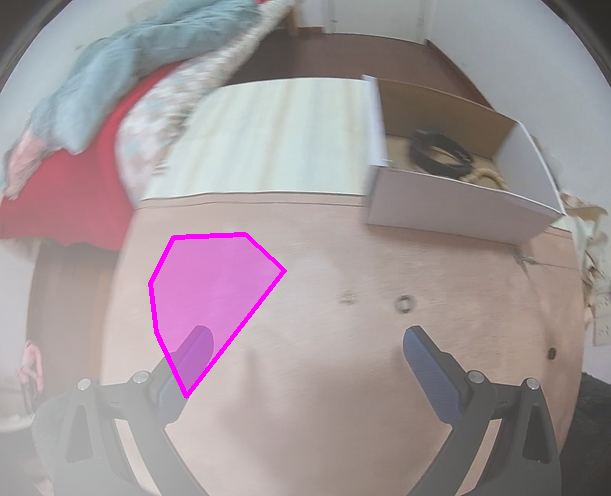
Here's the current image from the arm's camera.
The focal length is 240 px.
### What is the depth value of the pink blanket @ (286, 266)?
The pink blanket @ (286, 266) is at a depth of 17.9 centimeters.

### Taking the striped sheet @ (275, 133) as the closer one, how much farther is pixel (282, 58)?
The extra depth of pixel (282, 58) over the striped sheet @ (275, 133) is 89.8 centimeters.

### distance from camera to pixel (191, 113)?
The estimated depth of pixel (191, 113) from the camera is 26.9 centimeters.

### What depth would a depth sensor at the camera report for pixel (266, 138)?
In this image, the depth of pixel (266, 138) is roughly 23.0 centimeters.

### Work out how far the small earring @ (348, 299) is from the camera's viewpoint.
From the lens, the small earring @ (348, 299) is about 16.7 centimeters away.

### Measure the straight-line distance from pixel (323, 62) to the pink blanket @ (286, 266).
The estimated distance from the pink blanket @ (286, 266) to pixel (323, 62) is 153.0 centimeters.

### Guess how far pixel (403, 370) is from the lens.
From the viewpoint of this photo, pixel (403, 370) is 14.6 centimeters away.

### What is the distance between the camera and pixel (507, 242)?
Looking through the camera, pixel (507, 242) is about 16.7 centimeters away.

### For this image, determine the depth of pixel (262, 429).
The distance from the camera to pixel (262, 429) is 13.7 centimeters.

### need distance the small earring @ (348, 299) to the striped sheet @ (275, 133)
The 3D distance between the small earring @ (348, 299) and the striped sheet @ (275, 133) comes to 19.2 centimeters.

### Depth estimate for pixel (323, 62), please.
Looking through the camera, pixel (323, 62) is about 107.6 centimeters away.

